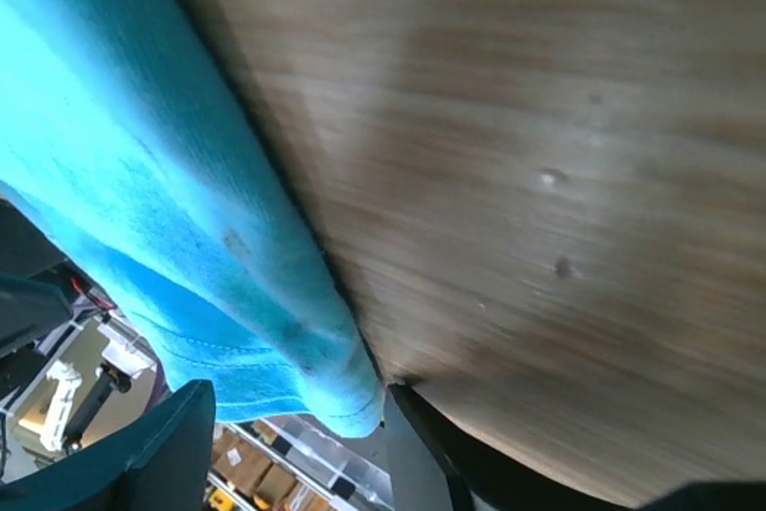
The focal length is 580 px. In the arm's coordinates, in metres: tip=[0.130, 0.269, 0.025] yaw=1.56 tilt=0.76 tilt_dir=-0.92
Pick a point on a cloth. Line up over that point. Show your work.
Cloth: at (68, 80)
Going straight down, the gripper lands at: (299, 386)
Offset right in the picture ≈ -0.046 m
Offset up in the picture ≈ 0.078 m
Picture right, in the arm's axes = (cos(yaw), sin(yaw)) = (cos(1.56), sin(1.56)) = (0.011, 1.000)
Picture up, in the arm's axes = (-sin(yaw), cos(yaw)) = (-1.000, 0.011)
Move = offset right × picture right + offset up × picture up = -0.046 × (0.011, 1.000) + 0.078 × (-1.000, 0.011) = (-0.079, -0.045) m
New position = tip + move = (0.130, 0.269) + (-0.079, -0.045) = (0.051, 0.224) m
Distance to move = √((-0.079)² + (-0.045)²) = 0.091 m
Lined up already (within 0.02 m)? 0.091 ≥ 0.02, so no
